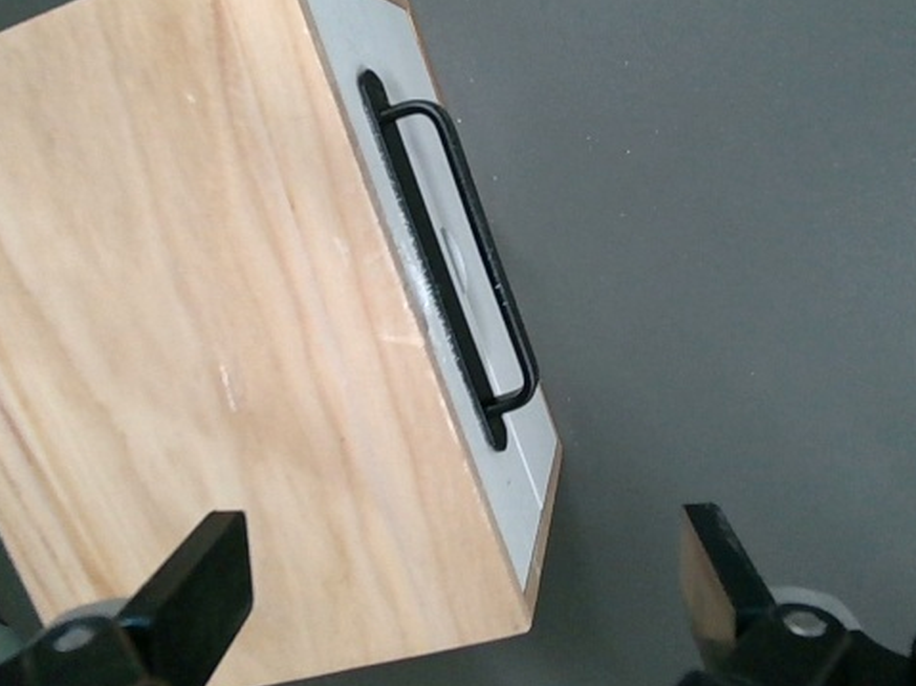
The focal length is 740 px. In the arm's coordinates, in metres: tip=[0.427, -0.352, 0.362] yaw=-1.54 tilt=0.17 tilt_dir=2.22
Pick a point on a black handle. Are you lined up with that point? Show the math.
Black handle: at (387, 115)
Spot straight below the gripper: (573, 265)
Gap right in the image ≈ -0.080 m
Gap up in the image ≈ 0.102 m
Image right, in the arm's axes = (cos(yaw), sin(yaw)) = (cos(-1.54), sin(-1.54)) = (0.031, -1.000)
Image up, in the arm's axes = (-sin(yaw), cos(yaw)) = (1.000, 0.031)
Move = gap right * image right + gap up * image up = -0.080 * (0.031, -1.000) + 0.102 * (1.000, 0.031) = (0.100, 0.083) m
Target = tip + move = (0.427, -0.352) + (0.100, 0.083) = (0.527, -0.269) m
Length of the move = sqrt(0.100^2 + 0.083^2) = 0.130 m
Lined up (within 0.02 m)? 0.130 >= 0.02, so no
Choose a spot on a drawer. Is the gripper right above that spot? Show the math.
Drawer: at (171, 306)
Spot straight below the gripper: (573, 265)
Gap right in the image ≈ -0.175 m
Gap up in the image ≈ 0.015 m (as if seen from straight overhead; perspective puts the point's pixel below the landing spot)
Image right, in the arm's axes = (cos(yaw), sin(yaw)) = (cos(-1.54), sin(-1.54)) = (0.031, -1.000)
Image up, in the arm's axes = (-sin(yaw), cos(yaw)) = (1.000, 0.031)
Move = gap right * image right + gap up * image up = -0.175 * (0.031, -1.000) + 0.015 * (1.000, 0.031) = (0.010, 0.175) m
Target = tip + move = (0.427, -0.352) + (0.010, 0.175) = (0.437, -0.177) m
Length of the move = sqrt(0.010^2 + 0.175^2) = 0.175 m
Lined up (within 0.02 m)? 0.175 >= 0.02, so no
